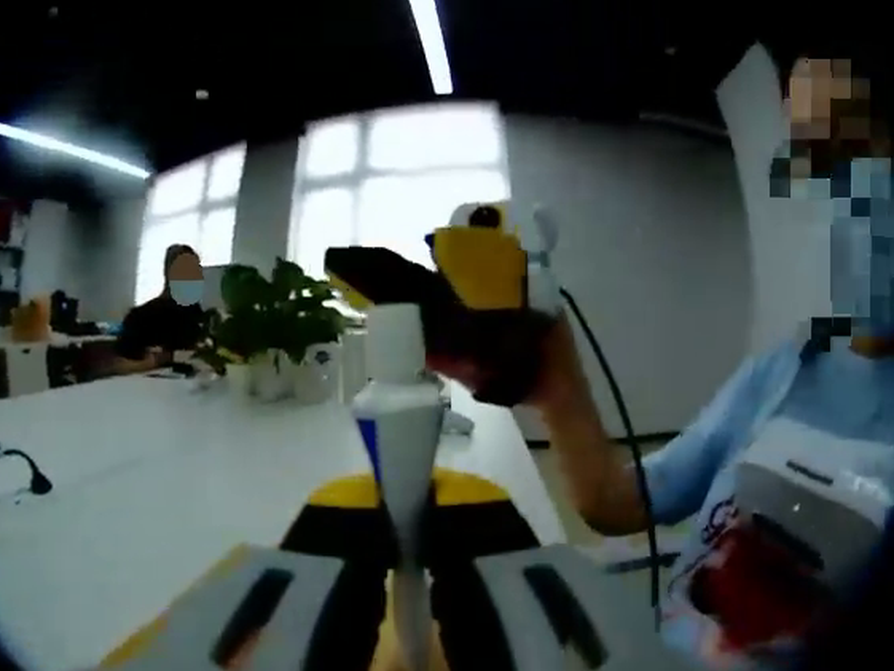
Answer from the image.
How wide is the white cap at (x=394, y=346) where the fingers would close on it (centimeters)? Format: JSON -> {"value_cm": 1.5}
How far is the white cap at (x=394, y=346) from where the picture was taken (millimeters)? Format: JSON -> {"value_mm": 84}
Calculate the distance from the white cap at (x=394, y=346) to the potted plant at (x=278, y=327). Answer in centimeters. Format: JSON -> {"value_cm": 78.8}
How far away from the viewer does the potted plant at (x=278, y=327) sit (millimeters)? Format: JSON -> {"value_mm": 800}
